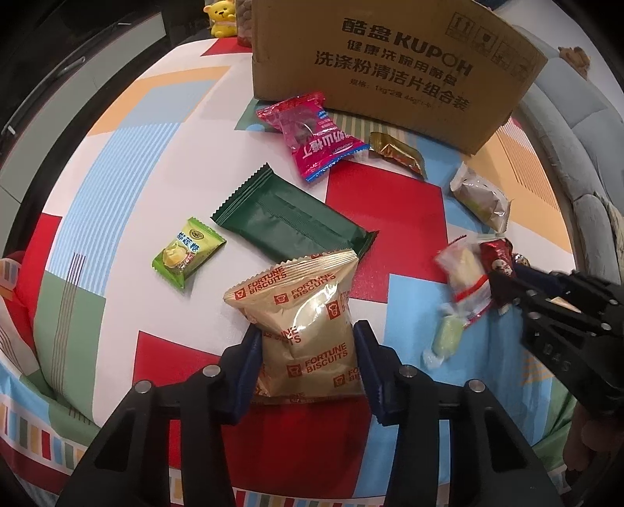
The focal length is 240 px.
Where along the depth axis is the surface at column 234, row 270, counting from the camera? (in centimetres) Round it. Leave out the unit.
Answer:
14
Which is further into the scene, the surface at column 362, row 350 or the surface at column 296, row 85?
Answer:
surface at column 296, row 85
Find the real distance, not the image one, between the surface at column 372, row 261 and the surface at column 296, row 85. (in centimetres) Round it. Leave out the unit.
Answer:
16
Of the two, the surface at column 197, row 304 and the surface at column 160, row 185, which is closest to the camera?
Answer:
surface at column 197, row 304
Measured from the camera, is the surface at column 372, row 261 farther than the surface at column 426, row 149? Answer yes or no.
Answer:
no
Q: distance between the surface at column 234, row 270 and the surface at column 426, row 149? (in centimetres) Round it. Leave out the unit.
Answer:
20
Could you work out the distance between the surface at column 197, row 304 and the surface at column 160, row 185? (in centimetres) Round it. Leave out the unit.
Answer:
10
